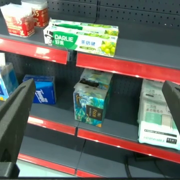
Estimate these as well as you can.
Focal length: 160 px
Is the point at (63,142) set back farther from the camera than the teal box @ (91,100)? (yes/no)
Yes.
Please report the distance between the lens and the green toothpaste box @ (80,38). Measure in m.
Roughly 0.480 m.
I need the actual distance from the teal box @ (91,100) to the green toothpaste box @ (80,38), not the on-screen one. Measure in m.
Roughly 0.272 m.
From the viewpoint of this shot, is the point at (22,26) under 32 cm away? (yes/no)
No.
